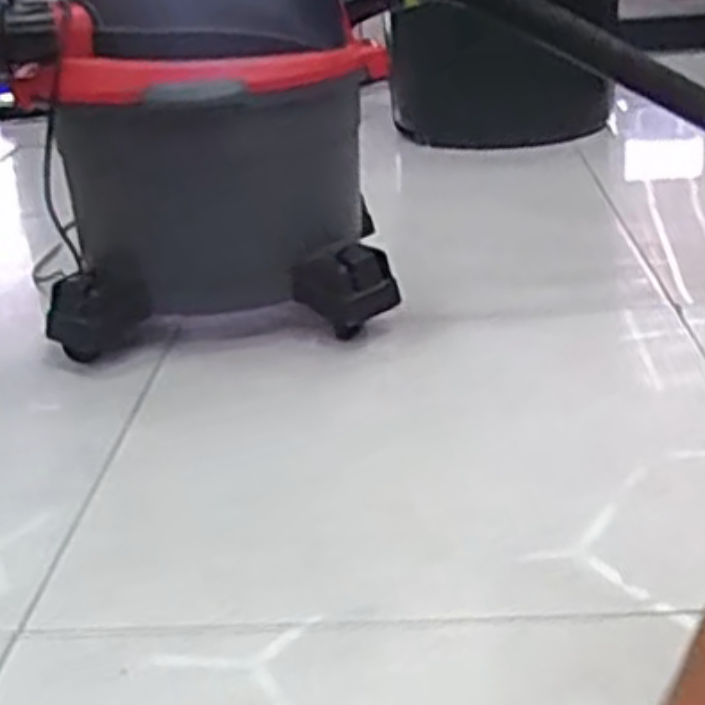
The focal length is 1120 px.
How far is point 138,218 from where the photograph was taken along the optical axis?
4.522 ft

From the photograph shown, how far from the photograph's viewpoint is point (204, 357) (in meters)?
1.285

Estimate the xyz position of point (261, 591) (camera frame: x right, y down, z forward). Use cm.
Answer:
(-6.9, 18.0, 85.1)

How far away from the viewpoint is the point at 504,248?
1568 millimetres

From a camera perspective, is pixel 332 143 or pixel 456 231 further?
pixel 456 231

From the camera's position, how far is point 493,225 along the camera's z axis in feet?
5.436

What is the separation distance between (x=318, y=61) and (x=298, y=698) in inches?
29.31

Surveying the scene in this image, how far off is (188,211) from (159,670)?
2.315ft

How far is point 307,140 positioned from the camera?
1311 millimetres

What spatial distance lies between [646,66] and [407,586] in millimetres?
765

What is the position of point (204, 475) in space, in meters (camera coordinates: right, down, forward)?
(-0.138, 0.114, 1.046)

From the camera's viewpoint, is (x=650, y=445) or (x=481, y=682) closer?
(x=481, y=682)

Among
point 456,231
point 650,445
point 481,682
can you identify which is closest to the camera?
point 481,682

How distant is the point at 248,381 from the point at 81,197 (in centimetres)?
32.9

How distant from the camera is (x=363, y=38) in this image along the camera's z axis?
133.5cm

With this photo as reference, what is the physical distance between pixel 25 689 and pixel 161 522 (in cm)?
23.0

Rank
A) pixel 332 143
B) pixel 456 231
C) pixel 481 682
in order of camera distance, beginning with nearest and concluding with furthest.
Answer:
pixel 481 682
pixel 332 143
pixel 456 231

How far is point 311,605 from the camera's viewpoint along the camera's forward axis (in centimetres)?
83.3

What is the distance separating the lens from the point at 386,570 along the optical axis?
0.870m

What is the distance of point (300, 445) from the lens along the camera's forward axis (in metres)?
1.115

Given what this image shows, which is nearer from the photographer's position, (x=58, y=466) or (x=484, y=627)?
(x=484, y=627)

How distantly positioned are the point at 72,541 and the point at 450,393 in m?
0.450

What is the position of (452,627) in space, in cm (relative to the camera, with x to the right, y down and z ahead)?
(7.1, 19.5, 80.0)
